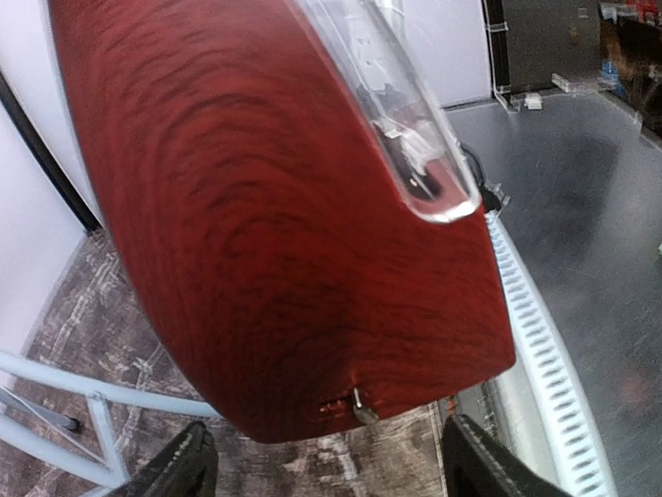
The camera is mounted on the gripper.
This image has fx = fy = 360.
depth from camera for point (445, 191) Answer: 77 millimeters
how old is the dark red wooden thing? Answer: can't tell from the photo
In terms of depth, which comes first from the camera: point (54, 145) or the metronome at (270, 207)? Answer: the metronome at (270, 207)
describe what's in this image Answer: A dark red wood-grained object with a clear plastic strip on its face is close to the camera, above the dark gripper tips, with a mottled floor, pale blue rails and a dark grey surface behind.
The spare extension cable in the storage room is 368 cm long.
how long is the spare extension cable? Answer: The spare extension cable is 368 cm long.
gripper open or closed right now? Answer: open
